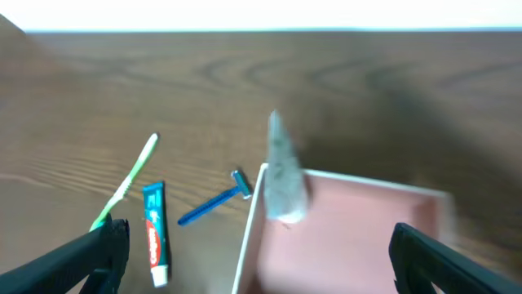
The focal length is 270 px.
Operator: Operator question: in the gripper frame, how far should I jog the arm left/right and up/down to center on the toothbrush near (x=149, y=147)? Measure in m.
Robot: left 0.185 meters, then down 0.116 meters
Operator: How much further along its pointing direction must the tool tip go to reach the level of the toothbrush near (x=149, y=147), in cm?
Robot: 32.9 centimeters
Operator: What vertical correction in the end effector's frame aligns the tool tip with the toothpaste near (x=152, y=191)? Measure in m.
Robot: down 0.164 meters
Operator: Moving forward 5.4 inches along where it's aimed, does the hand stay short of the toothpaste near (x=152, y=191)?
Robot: yes
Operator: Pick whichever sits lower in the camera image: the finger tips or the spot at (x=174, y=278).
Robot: the spot at (x=174, y=278)
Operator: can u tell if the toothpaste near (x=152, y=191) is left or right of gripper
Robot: left
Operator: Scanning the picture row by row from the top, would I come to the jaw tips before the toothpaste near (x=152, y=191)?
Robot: no
